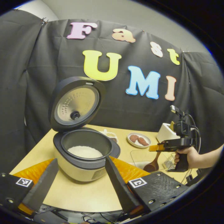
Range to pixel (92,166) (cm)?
28.7 cm

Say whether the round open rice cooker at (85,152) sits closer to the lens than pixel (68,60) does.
yes

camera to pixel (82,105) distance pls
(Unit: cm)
45.0 cm

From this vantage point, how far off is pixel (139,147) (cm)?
71.0 cm

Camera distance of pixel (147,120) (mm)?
1065 mm

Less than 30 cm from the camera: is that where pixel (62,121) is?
no

